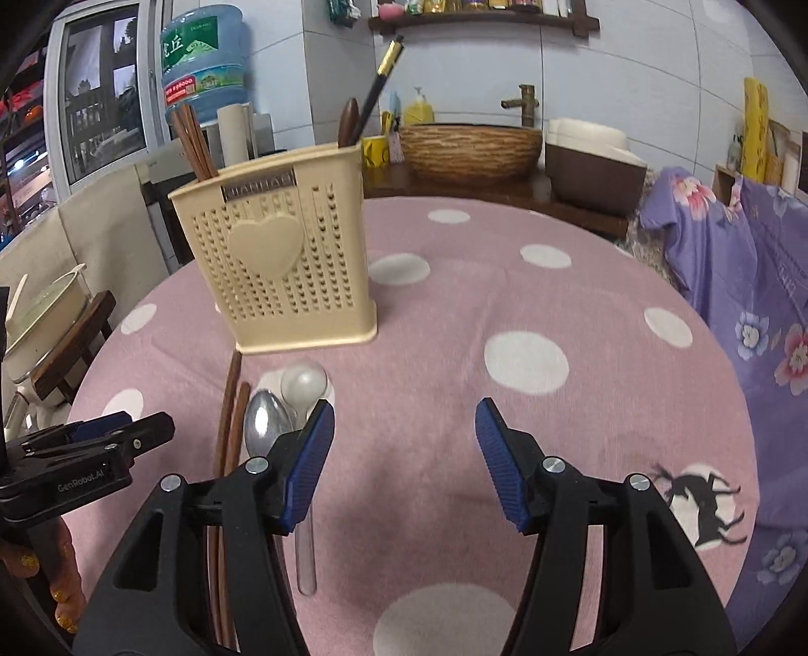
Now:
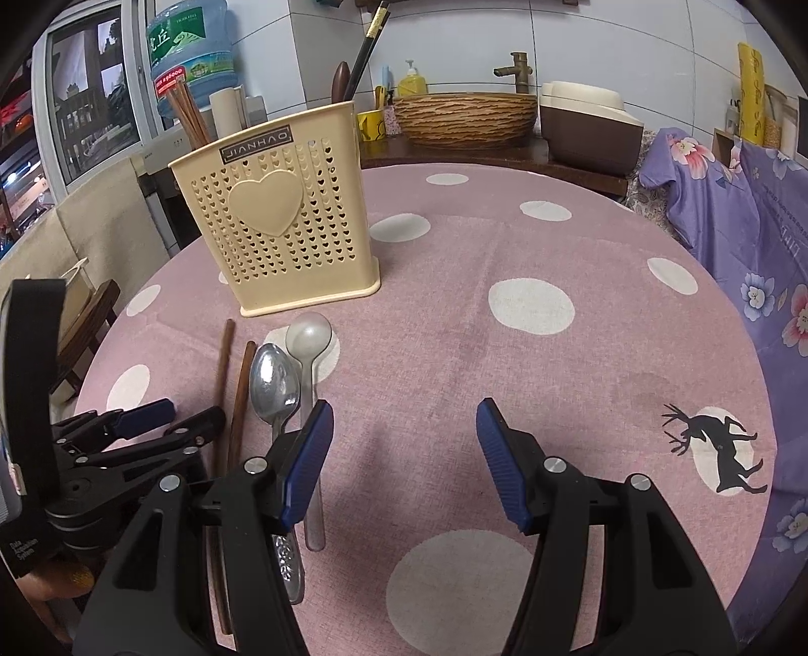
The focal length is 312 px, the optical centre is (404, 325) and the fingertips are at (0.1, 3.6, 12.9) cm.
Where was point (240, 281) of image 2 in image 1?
[236, 319]
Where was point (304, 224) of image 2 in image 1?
[304, 269]
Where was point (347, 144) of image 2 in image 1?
[351, 192]
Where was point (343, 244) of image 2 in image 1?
[342, 292]
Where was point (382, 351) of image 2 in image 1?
[376, 404]
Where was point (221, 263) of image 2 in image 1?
[218, 299]
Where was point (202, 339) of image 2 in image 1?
[196, 372]
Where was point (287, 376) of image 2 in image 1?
[282, 423]
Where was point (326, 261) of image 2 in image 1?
[324, 307]
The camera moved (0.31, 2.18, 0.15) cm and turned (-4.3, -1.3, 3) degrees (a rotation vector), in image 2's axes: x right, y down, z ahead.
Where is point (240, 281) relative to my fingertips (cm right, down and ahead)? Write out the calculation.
Same point in image 1: (236, 319)
Lens distortion: too large to triangulate
Depth by eye ≈ 23.7 cm
Right of the camera ≈ -14.0 cm
Down from the camera ≈ -3.8 cm
From the fingertips = (right, down, depth) − fingertips = (-14.0, -3.8, 23.7) − (0.1, 3.6, 12.9) = (-14.1, -7.4, 10.8) cm
Between the fingers? no
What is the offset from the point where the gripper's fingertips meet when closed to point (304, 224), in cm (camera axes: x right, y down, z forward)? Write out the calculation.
Same point in image 1: (304, 269)
Lens distortion: too large to triangulate
Depth by eye ≈ 21.1 cm
Right of the camera ≈ -7.3 cm
Down from the camera ≈ -7.4 cm
From the fingertips = (right, down, depth) − fingertips = (-7.3, -7.4, 21.1) − (0.1, 3.6, 12.9) = (-7.4, -11.0, 8.2) cm
Between the fingers? no
